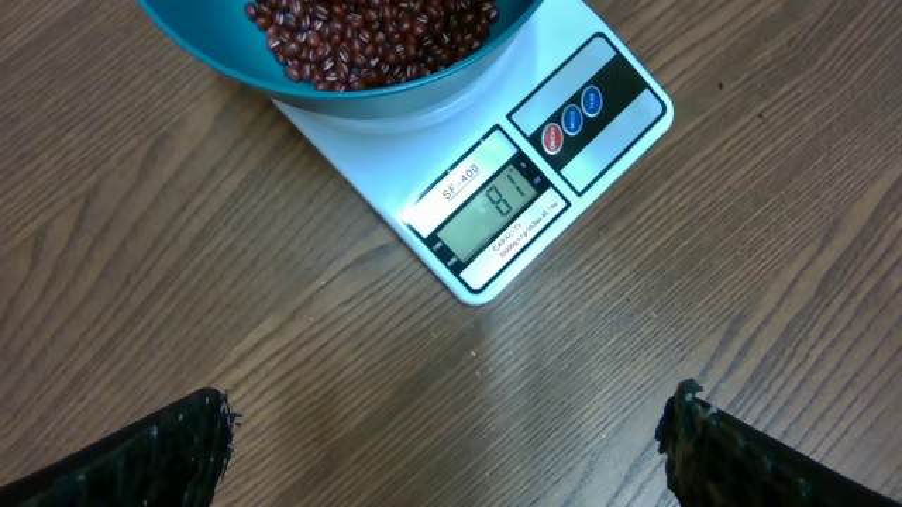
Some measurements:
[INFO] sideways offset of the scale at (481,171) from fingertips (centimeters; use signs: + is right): 1.4
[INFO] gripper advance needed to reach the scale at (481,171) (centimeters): 15.2
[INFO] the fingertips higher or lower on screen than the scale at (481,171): lower
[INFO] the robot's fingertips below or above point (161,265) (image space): below
